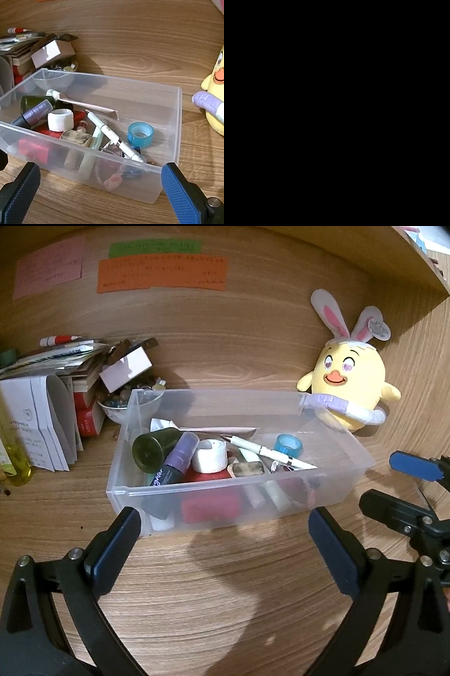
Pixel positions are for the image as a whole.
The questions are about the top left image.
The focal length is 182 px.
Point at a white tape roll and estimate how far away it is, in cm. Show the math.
Location: (60, 121)
Edge pixels: (47, 120), (73, 120)
Apparent span = 73 - 47 = 26 px
Actual span ≈ 3.9 cm
Distance from the camera = focal length × actual span / apparent span = 182 × 3.9 / 26 = 27.3 cm
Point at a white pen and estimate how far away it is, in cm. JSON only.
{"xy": [109, 135], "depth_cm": 25.1}
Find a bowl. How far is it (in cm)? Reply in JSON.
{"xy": [53, 81], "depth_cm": 33.5}
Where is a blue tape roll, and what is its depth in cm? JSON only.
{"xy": [140, 134], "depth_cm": 27.3}
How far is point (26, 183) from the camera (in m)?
0.09
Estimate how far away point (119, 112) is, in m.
0.32
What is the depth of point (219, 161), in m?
0.22
